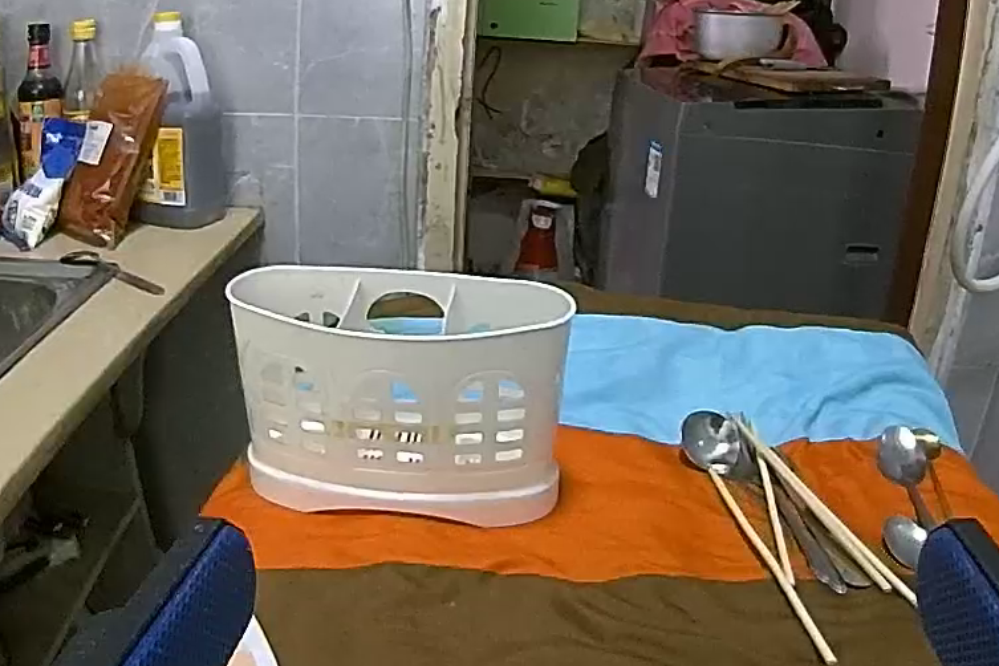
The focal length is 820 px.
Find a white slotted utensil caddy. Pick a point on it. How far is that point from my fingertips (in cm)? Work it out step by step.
Where the fingertips would meet: pixel (576, 509), depth: about 13.1 cm
White slotted utensil caddy: pixel (402, 405), depth: about 41.5 cm
Ahead = object depth - fingertip depth = 41.5 - 13.1 = 28.4 cm
Right of the fingertips: about -9.1 cm
Down from the fingertips: about 2.1 cm
Distance = sqrt(ahead^2 + right^2 + down^2) = sqrt(28.4^2 + (-9.1)^2 + 2.1^2) = 29.9 cm
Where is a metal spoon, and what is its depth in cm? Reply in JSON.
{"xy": [714, 445], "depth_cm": 53.6}
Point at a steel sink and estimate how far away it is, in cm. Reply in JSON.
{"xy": [3, 304], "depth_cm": 72.1}
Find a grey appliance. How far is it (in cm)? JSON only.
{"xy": [760, 186], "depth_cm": 140.5}
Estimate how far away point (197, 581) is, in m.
0.092
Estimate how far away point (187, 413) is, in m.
1.073
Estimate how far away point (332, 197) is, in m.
0.987
